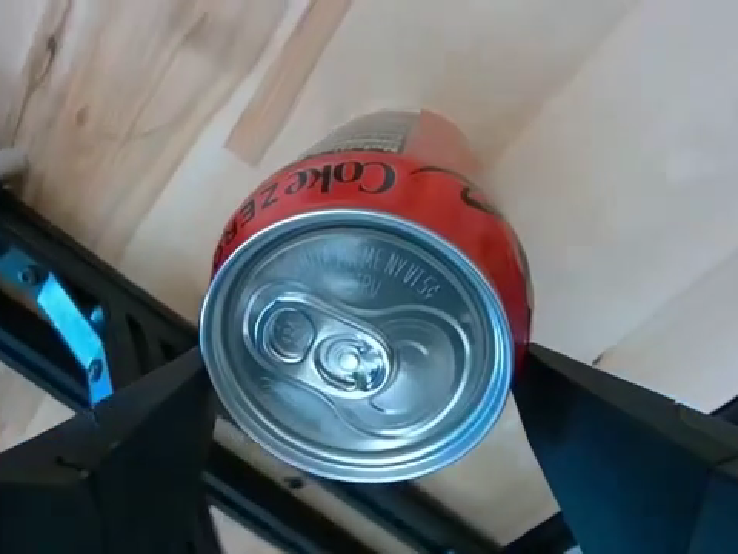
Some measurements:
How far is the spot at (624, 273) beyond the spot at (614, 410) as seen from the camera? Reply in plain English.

About 0.121 m.

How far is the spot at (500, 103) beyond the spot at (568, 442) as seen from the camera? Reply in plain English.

About 0.090 m.

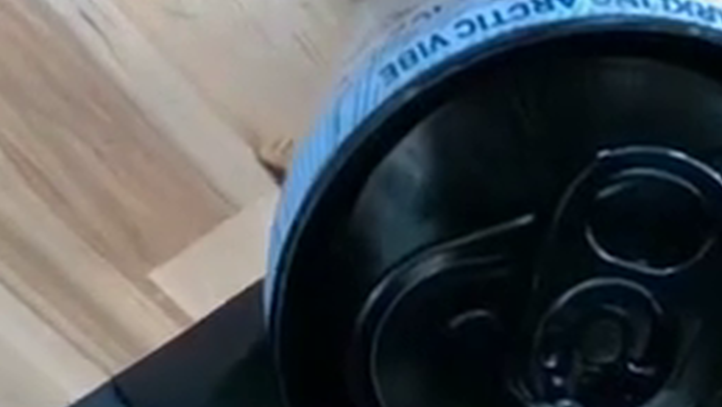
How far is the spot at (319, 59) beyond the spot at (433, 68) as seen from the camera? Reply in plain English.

About 0.154 m.

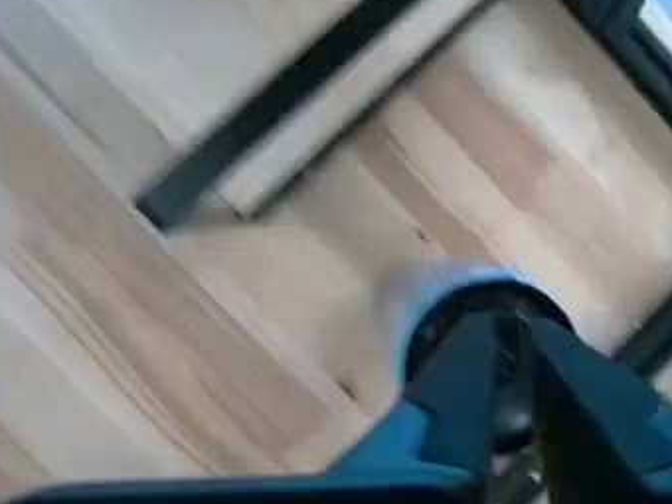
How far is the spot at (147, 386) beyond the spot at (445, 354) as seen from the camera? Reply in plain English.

About 0.262 m.

